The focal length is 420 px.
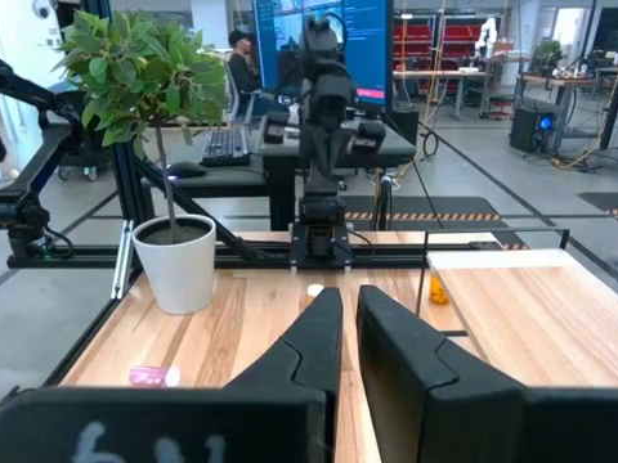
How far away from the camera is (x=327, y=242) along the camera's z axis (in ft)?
2.660

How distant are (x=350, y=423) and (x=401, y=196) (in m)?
2.567

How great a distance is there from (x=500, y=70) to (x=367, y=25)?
12.659 ft

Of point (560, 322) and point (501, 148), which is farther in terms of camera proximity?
point (501, 148)

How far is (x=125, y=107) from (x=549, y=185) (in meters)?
3.319

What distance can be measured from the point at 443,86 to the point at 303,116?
13.670 ft

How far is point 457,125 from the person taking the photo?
16.153 feet

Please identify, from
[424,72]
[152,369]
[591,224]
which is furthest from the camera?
[424,72]

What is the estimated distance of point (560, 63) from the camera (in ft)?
12.703

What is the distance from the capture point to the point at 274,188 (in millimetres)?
1207

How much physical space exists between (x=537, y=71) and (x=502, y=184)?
152.4cm

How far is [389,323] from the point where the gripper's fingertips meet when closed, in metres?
0.028

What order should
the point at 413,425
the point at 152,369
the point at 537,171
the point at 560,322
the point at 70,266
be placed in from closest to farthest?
the point at 413,425 < the point at 560,322 < the point at 152,369 < the point at 70,266 < the point at 537,171

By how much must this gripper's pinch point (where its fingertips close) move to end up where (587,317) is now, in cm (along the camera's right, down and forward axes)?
(28.3, 7.1, 32.5)

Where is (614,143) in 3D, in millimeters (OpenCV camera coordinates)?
(2816, -813, 3811)

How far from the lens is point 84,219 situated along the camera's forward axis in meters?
3.092

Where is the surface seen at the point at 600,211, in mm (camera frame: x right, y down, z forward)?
(1914, -131, 2717)

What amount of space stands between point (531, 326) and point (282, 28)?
120.6cm

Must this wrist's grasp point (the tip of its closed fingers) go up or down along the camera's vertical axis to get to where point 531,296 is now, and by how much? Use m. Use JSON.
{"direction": "down", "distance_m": 0.054}

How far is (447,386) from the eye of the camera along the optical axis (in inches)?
2.30

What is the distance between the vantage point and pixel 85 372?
1.861 feet

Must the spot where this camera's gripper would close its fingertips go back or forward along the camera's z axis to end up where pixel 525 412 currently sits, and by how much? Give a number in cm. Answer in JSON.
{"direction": "back", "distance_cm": 7.0}

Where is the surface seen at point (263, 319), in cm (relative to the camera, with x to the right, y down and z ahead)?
(-7.4, 14.3, 67.3)

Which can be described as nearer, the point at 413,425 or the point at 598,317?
the point at 413,425

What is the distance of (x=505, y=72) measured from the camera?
4359 millimetres

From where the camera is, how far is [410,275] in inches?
30.66

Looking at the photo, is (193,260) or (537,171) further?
(537,171)
